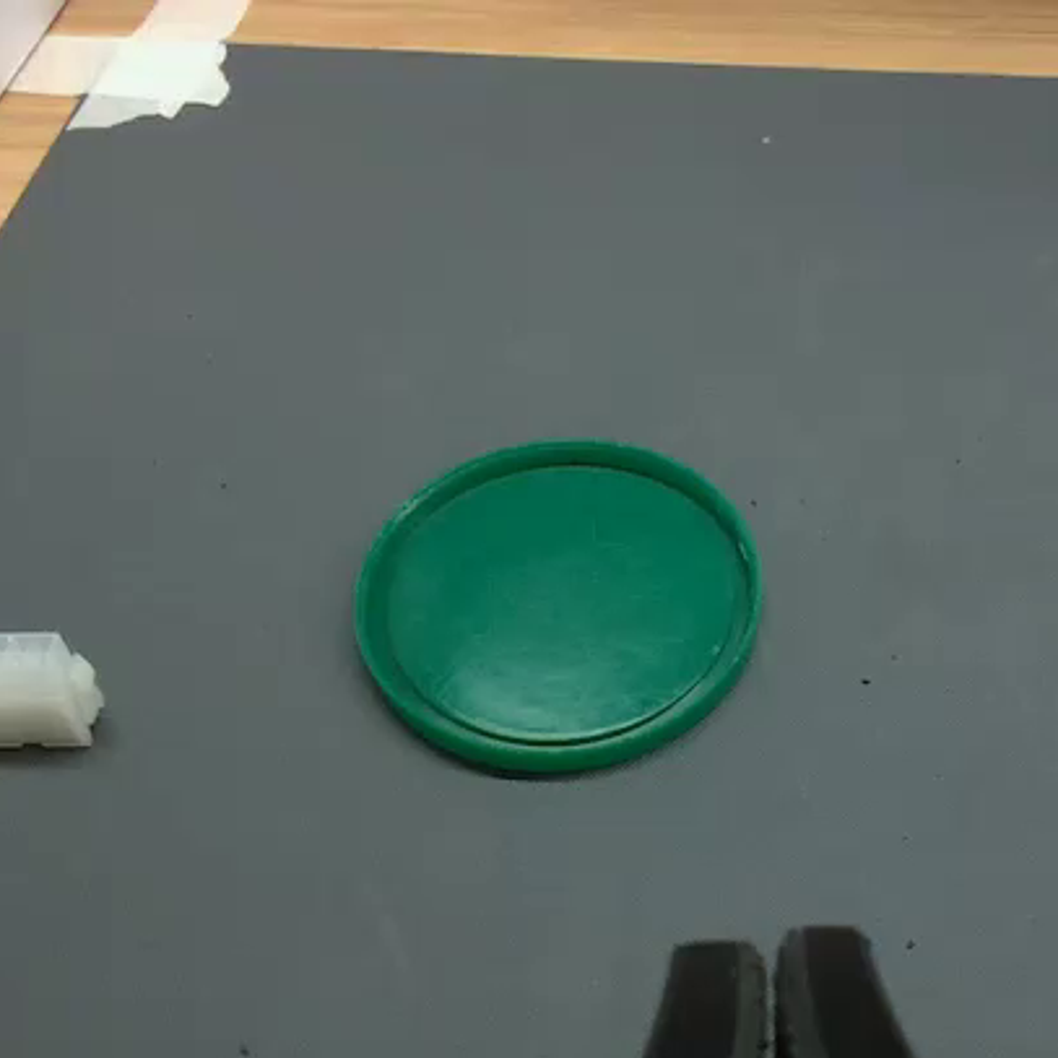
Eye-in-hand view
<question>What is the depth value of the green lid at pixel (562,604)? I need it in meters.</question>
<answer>~0.334 m.</answer>
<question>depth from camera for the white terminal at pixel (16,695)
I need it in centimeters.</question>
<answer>~30.9 cm.</answer>
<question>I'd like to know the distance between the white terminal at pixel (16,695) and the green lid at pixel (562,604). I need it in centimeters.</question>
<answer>~10.8 cm.</answer>
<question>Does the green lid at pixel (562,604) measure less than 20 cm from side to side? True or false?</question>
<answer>True.</answer>
